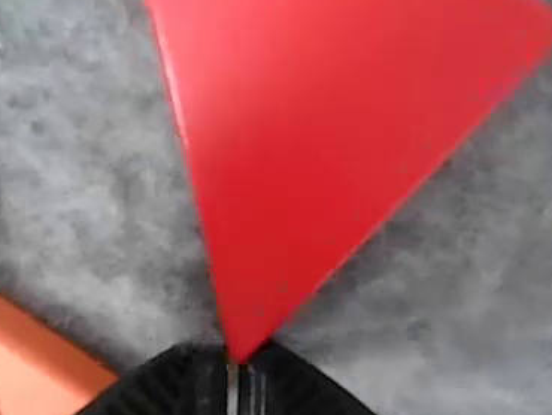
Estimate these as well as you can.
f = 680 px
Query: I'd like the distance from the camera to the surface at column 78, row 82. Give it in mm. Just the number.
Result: 97
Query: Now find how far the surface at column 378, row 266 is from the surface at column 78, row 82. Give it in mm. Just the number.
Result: 55
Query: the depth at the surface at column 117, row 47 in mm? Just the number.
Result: 95
